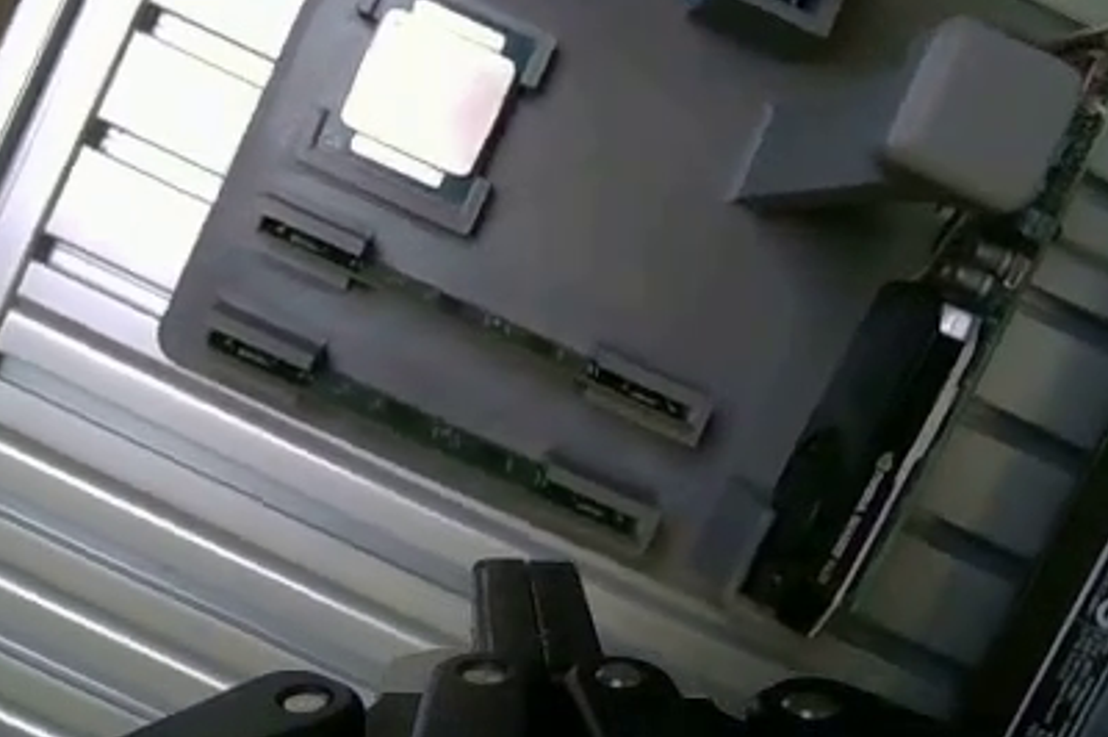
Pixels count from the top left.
the square silver processor @ x=430, y=90_width: 1.7in.
range the square silver processor @ x=430, y=90 to the grey plastic holder tray @ x=596, y=236: 2.6in.
